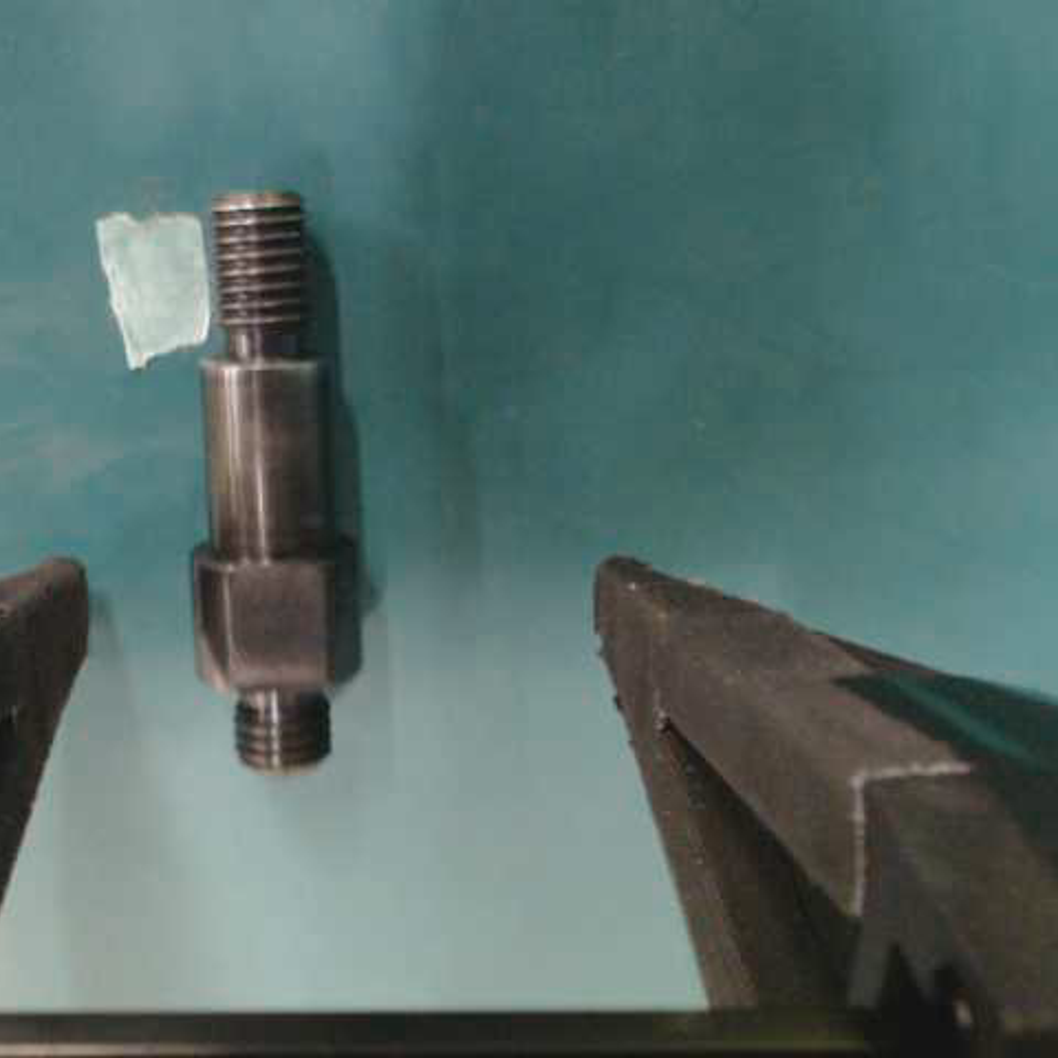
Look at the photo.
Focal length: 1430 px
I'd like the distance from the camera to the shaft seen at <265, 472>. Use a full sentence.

The range from the camera to the shaft seen at <265, 472> is 5.9in.

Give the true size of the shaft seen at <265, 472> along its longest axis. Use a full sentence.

Based on the photo, the length of the shaft seen at <265, 472> is estimated at 2.4in.

